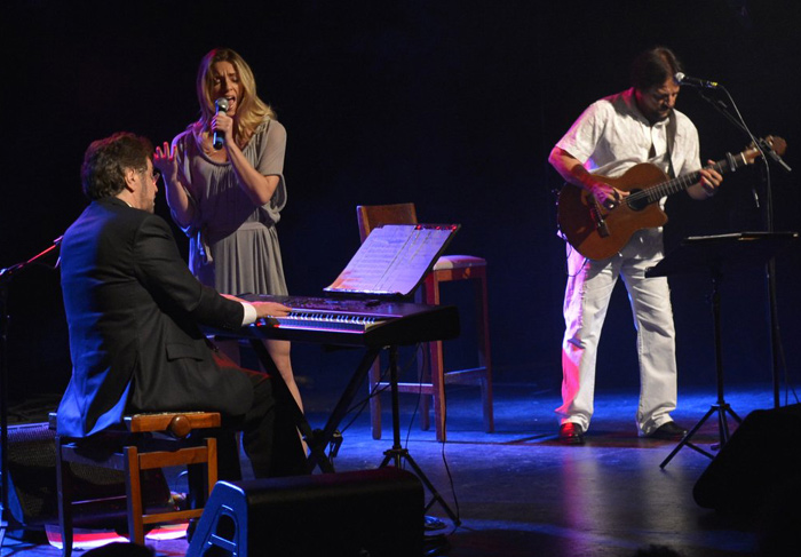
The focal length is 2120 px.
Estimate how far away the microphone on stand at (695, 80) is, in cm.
1029.2
